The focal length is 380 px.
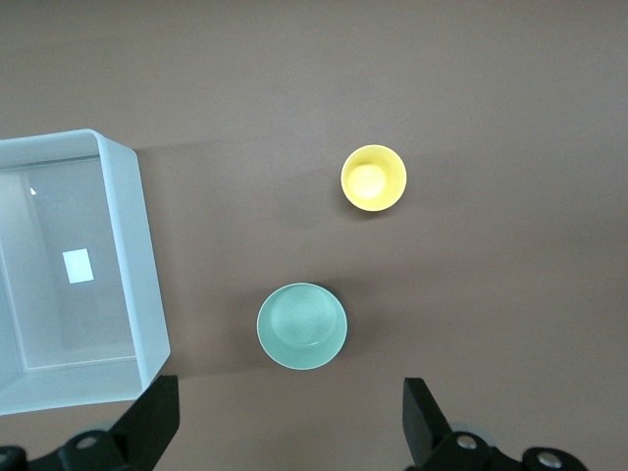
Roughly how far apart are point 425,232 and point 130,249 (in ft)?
1.28

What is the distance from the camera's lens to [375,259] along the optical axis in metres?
0.54

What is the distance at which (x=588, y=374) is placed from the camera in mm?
559

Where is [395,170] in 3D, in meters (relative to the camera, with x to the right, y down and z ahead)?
(0.099, -0.087, 0.478)

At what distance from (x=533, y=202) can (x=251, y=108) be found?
1.351 feet

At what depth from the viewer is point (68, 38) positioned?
50.6 cm

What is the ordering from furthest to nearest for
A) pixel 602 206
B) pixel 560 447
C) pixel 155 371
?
pixel 560 447 → pixel 602 206 → pixel 155 371

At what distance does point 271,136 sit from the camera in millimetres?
520

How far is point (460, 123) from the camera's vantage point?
0.52 metres

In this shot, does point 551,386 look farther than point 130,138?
Yes

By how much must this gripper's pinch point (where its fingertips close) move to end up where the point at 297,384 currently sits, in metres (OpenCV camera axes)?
(-0.018, 0.152, 0.399)

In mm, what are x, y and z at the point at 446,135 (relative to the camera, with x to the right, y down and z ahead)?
(178, -142, 519)

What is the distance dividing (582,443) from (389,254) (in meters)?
0.42

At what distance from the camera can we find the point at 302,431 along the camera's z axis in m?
0.57

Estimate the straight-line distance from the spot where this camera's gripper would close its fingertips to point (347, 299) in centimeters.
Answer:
38.8

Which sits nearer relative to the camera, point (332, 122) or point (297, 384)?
point (332, 122)

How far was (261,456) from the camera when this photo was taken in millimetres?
577

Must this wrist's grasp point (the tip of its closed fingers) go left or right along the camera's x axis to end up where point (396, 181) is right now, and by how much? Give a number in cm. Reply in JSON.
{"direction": "right", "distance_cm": 11.2}

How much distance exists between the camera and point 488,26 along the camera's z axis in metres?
0.50

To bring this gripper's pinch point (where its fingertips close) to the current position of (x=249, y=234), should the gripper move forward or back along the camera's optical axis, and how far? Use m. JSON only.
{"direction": "forward", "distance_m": 0.372}

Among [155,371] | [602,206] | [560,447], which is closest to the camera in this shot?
[155,371]

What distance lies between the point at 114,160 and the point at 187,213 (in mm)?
117

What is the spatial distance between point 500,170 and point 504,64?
0.462 ft

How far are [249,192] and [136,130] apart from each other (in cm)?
17.7

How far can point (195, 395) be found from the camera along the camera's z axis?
1.857 feet

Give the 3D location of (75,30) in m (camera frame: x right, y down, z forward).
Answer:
(-0.324, -0.280, 0.505)

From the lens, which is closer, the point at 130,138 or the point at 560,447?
the point at 130,138
